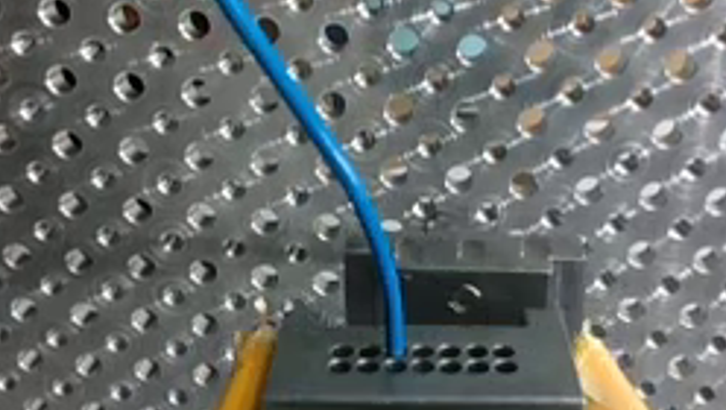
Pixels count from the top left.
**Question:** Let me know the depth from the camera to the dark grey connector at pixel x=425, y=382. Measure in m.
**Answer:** 0.125 metres

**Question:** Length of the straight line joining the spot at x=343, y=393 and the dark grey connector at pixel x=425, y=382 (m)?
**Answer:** 0.012 metres

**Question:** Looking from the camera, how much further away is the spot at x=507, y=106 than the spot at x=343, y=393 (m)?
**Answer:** 0.138 metres

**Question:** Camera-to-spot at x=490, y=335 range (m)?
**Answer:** 0.135 metres

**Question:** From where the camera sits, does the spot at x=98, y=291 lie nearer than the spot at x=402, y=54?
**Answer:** no

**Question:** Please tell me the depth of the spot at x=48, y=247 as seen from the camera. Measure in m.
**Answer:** 0.293 metres

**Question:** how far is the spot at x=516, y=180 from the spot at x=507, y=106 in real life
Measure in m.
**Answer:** 0.024 metres

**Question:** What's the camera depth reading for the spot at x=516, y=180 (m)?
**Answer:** 0.270 metres

